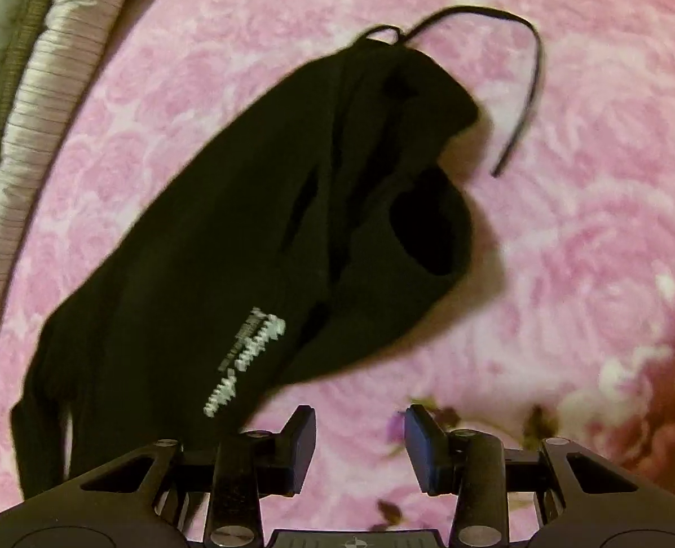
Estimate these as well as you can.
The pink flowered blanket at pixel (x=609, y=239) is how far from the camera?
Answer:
around 23.0 cm
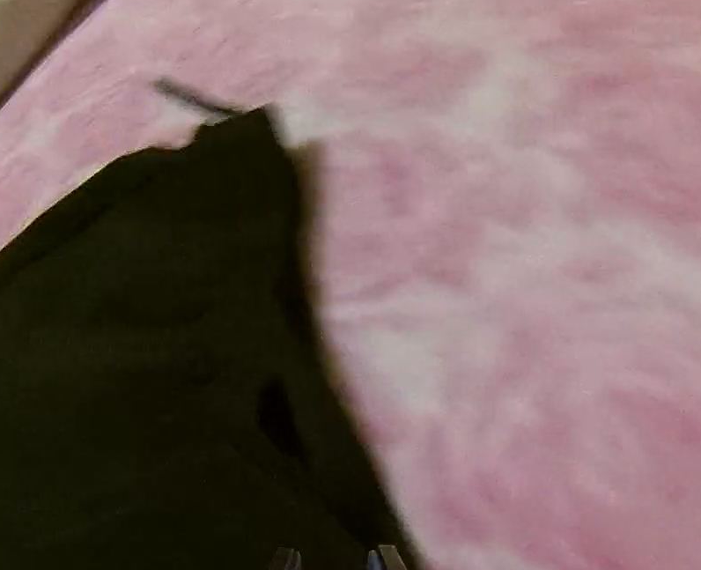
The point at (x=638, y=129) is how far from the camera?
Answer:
around 25.7 cm
